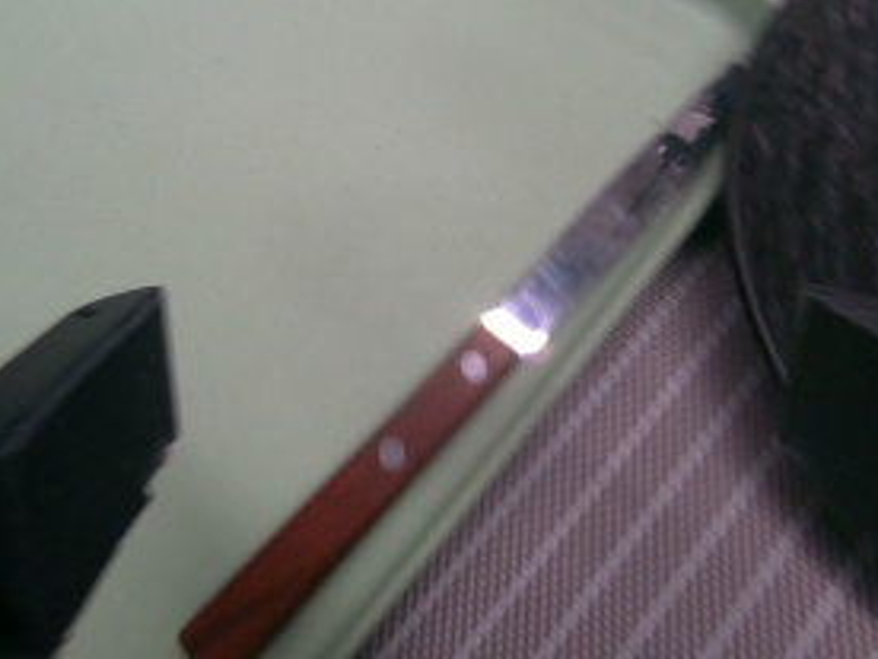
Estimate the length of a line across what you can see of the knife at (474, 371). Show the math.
Actual size ≈ 1.4 cm
Edge pixels: (453, 350), (494, 390)
Size in pixels = √((494 − 453)² + (390 − 350)²) = 57 px
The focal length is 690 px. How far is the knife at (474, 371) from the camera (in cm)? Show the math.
Depth = focal length × actual size ÷ size in pixels = 690 × 1.4 ÷ 57 = 16.9 cm
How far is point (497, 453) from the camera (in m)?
0.16
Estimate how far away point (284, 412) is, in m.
0.18
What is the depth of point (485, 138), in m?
0.20
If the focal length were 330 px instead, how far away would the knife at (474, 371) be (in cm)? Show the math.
Depth = focal length × actual size ÷ size in pixels = 330 × 1.4 ÷ 57 = 8.1 cm
